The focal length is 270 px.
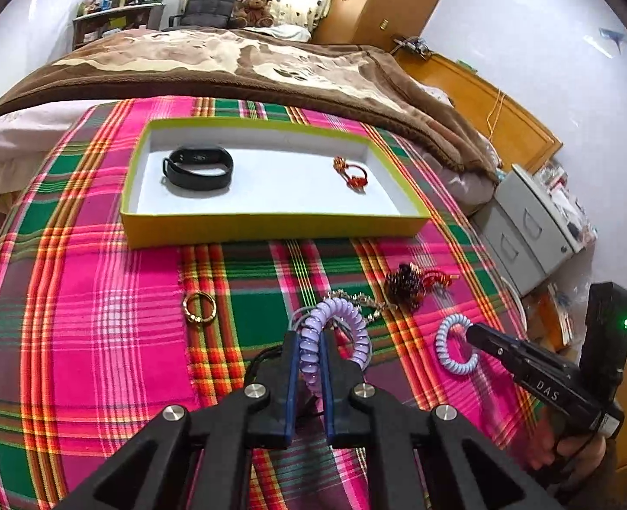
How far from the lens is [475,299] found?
26.0 centimetres

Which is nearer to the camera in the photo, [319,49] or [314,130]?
[314,130]

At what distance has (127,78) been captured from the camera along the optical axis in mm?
345

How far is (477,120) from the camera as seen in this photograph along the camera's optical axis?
1.142 metres

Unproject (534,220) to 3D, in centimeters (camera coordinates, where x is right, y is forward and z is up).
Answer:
(77.2, 68.7, 13.5)

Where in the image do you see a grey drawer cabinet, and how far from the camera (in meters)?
(528, 231), 0.719 meters

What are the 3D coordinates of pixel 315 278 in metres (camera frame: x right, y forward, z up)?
(0.002, 0.201, -0.018)

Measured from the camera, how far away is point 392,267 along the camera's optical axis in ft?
0.784

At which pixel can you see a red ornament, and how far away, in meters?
(352, 175), 0.315 meters

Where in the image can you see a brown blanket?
(225, 67)

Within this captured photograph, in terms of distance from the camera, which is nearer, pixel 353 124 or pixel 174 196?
pixel 174 196

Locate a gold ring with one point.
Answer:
[199,307]

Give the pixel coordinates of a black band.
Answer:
(197, 166)

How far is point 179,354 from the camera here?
13.2 cm

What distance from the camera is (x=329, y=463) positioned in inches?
4.72

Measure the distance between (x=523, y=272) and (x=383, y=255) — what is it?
875mm

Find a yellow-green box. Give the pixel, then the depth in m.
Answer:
[268, 229], 0.193 m

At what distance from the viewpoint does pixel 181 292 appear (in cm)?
15.6

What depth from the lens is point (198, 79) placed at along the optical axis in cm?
40.7

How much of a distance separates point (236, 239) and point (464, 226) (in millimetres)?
323

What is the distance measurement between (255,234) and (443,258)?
0.212m

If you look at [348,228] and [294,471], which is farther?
[348,228]

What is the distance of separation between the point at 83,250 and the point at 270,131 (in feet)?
0.750
